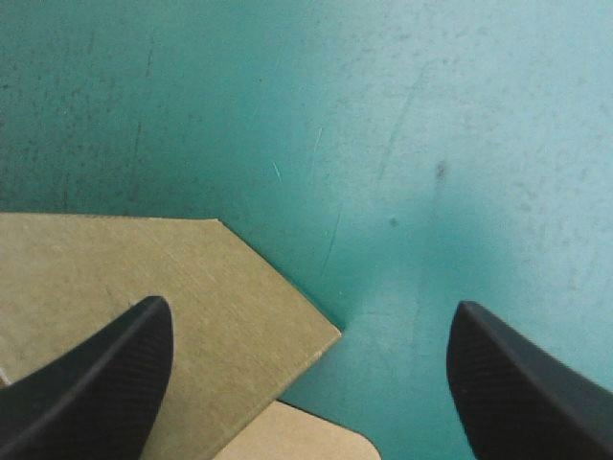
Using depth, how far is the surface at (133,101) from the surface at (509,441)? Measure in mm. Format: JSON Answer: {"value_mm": 293}
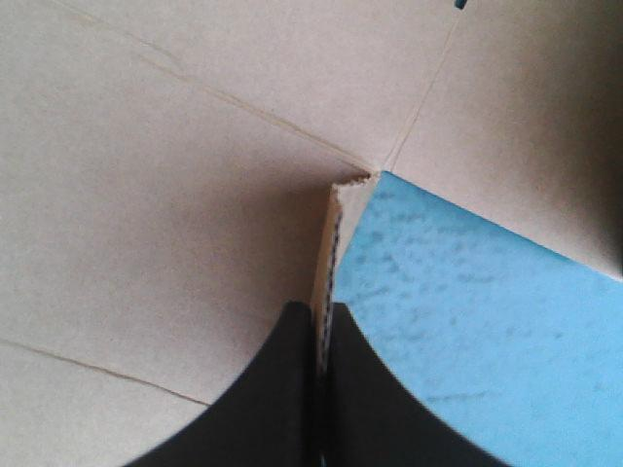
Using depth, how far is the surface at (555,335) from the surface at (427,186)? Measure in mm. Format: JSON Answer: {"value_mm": 88}
